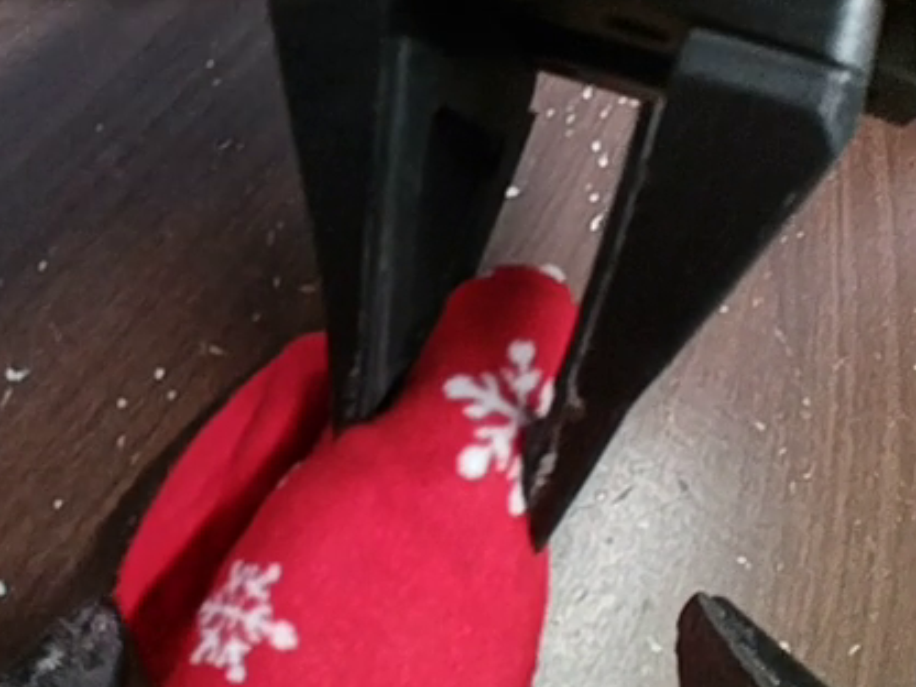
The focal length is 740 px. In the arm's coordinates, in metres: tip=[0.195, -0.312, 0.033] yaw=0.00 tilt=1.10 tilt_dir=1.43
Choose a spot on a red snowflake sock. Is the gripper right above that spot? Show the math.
Red snowflake sock: at (364, 630)
Spot straight below the gripper: (403, 644)
Gap right in the image ≈ -0.009 m
Gap up in the image ≈ 0.000 m
Image right, in the arm's axes = (cos(yaw), sin(yaw)) = (cos(0.00), sin(0.00)) = (1.000, 0.000)
Image up, in the arm's axes = (-sin(yaw), cos(yaw)) = (0.000, 1.000)
Move = gap right × image right + gap up × image up = -0.009 × (1.000, 0.000) + 0.000 × (0.000, 1.000) = (-0.009, 0.000) m
Goal = tip + move = (0.195, -0.312) + (-0.009, 0.000) = (0.186, -0.312) m
Length of the move = √((-0.009)² + 0.000²) = 0.009 m
Lined up (within 0.02 m)? 0.009 < 0.02, so yes
